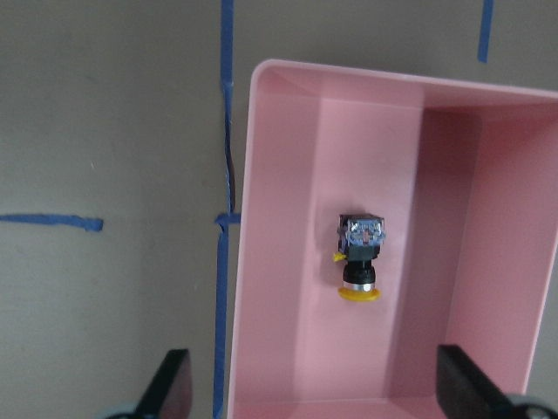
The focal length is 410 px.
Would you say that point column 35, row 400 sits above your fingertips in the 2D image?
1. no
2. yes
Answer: 1
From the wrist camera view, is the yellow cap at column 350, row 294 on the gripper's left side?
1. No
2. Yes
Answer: 1
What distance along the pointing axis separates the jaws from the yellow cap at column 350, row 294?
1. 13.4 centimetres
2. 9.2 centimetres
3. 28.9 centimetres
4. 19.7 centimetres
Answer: 4
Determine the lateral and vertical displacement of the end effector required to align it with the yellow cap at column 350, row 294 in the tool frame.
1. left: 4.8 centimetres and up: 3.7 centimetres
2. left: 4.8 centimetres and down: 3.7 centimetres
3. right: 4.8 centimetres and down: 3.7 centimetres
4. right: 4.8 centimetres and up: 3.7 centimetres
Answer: 3
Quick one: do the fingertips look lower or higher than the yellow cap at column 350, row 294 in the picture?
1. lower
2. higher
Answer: 1
